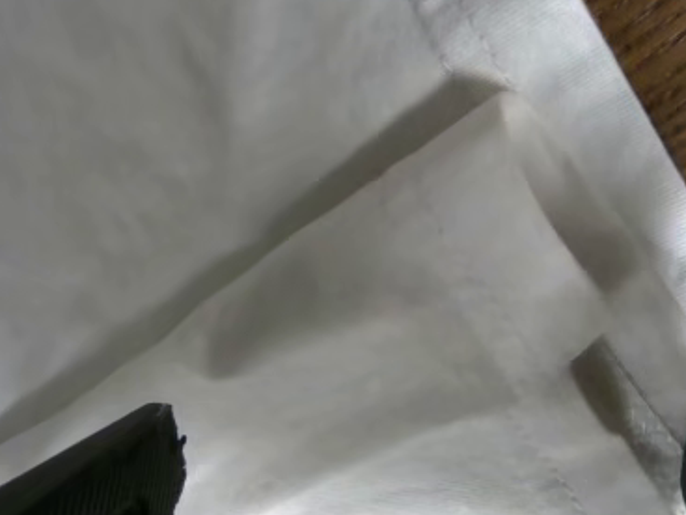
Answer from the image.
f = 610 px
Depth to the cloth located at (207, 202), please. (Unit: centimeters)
About 11.2 cm.

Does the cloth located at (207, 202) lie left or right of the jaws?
From what I can see, left.

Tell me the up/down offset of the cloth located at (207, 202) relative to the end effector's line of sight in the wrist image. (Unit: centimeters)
Offset is 2.7 cm up.

